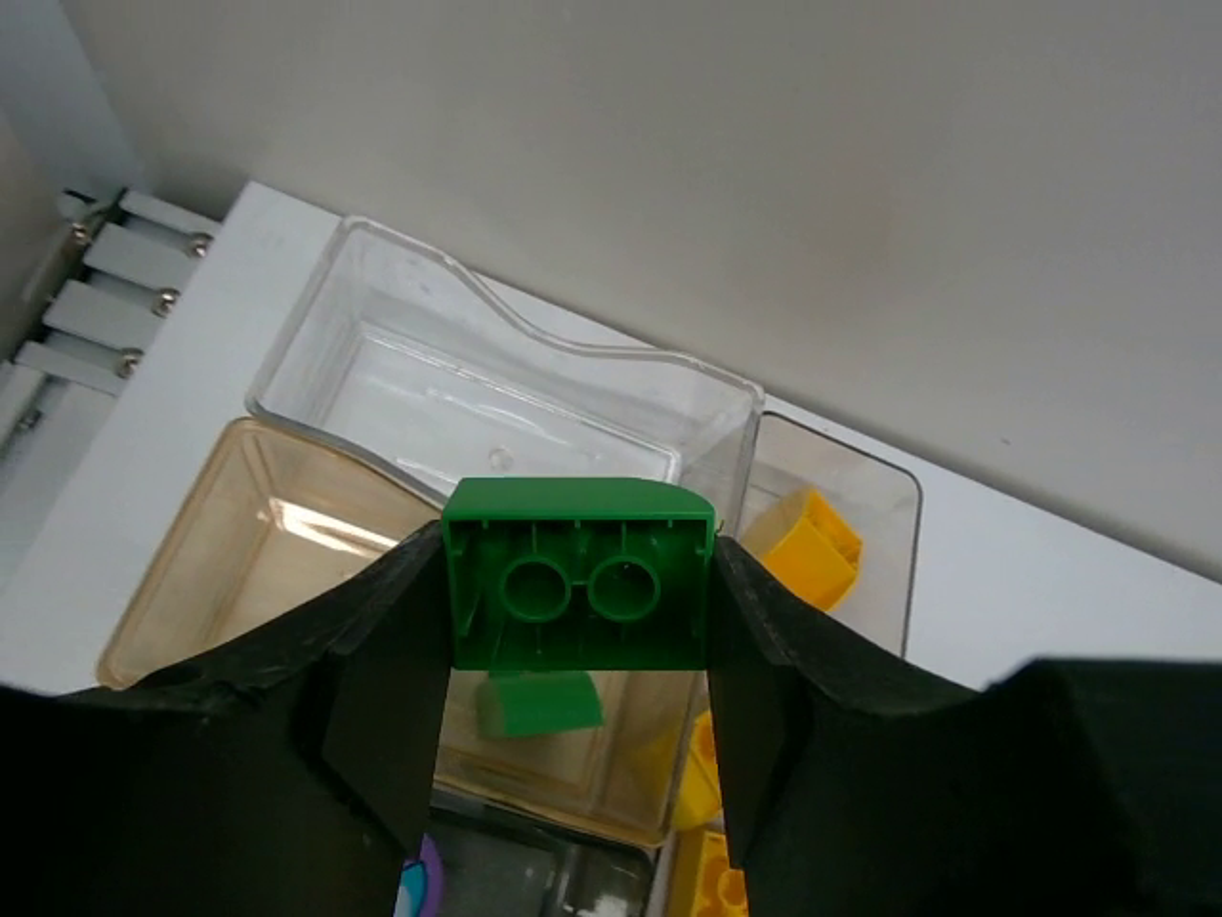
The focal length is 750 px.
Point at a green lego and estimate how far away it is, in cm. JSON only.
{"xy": [575, 572], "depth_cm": 12.9}
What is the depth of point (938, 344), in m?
0.298
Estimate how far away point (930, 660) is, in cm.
34.0
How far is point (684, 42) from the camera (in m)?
0.208
